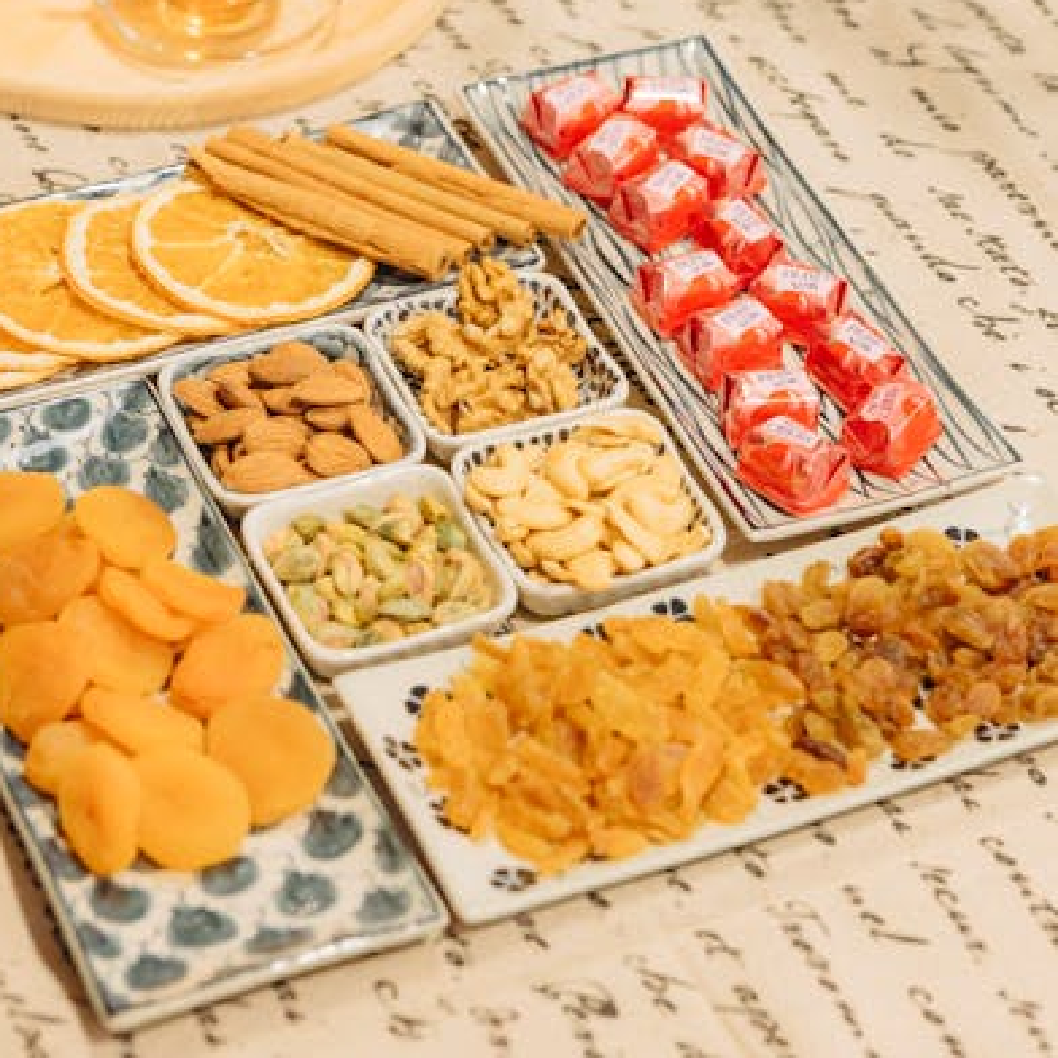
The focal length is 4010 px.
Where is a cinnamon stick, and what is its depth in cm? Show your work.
Pixel: (330, 217)
Edge pixels: (190, 160), (454, 263)
Span in the image = sqrt((454 - 190)^2 + (263 - 160)^2) = 283 px
Actual span: about 10.0 cm
Depth = focal length * actual span / span in the image = 4010 * 10.0 / 283 = 141.7 cm
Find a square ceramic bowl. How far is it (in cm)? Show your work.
Pixel: (357, 511)
Edge pixels: (244, 541), (514, 584)
Span in the image = sqrt((514 - 244)^2 + (584 - 541)^2) = 273 px
Actual span: about 8.9 cm
Depth = focal length * actual span / span in the image = 4010 * 8.9 / 273 = 130.7 cm
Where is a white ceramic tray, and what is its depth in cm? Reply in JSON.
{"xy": [147, 908], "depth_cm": 118.9}
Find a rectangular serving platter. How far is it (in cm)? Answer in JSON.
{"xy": [381, 287], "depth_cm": 140.8}
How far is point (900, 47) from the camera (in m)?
1.547
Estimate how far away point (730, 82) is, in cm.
150.2
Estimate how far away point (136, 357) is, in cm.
137.1
